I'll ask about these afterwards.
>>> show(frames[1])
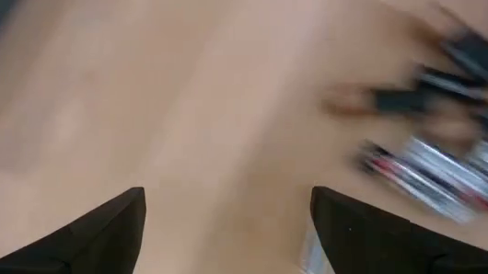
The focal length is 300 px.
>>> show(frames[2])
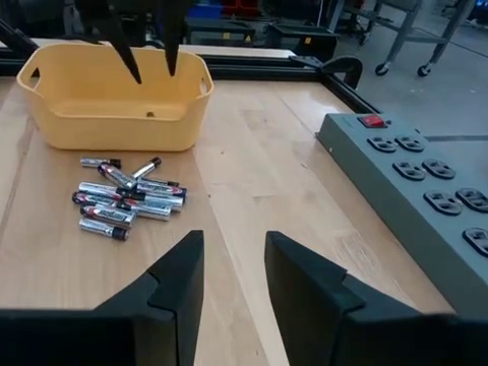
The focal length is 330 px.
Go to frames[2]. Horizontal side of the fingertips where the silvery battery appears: left
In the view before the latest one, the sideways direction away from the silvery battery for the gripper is left.
